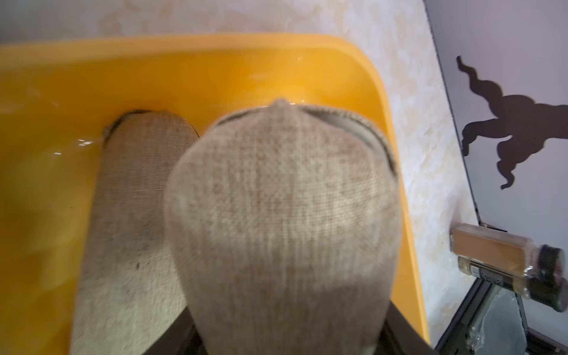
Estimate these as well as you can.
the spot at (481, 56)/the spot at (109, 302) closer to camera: the spot at (109, 302)
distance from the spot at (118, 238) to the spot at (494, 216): 60 cm
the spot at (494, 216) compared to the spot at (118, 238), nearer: the spot at (118, 238)
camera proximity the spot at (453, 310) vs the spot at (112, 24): the spot at (112, 24)
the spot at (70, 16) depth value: 12 cm
